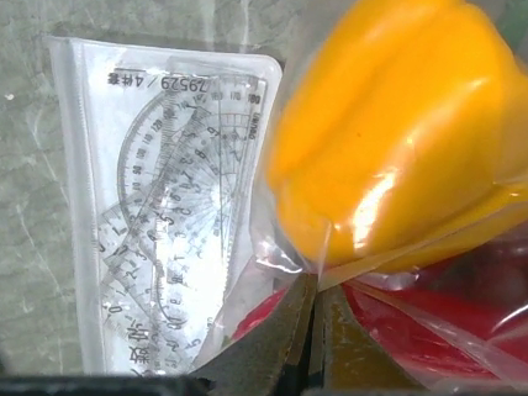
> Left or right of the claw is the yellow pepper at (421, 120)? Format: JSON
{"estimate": "right"}
